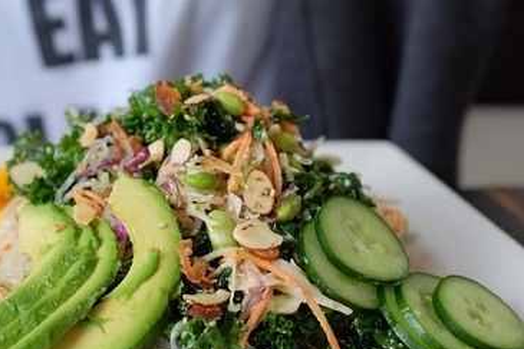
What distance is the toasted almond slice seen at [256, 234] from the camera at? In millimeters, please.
It's about 558 mm away.
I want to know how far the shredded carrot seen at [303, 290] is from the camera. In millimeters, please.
The camera is 549 mm from the shredded carrot seen at [303, 290].
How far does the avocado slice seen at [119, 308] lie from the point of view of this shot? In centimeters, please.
About 52.7 cm from the camera.
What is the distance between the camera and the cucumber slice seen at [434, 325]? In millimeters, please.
Approximately 546 mm.
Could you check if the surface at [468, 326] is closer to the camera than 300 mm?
No
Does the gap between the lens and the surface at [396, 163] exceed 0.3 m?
Yes
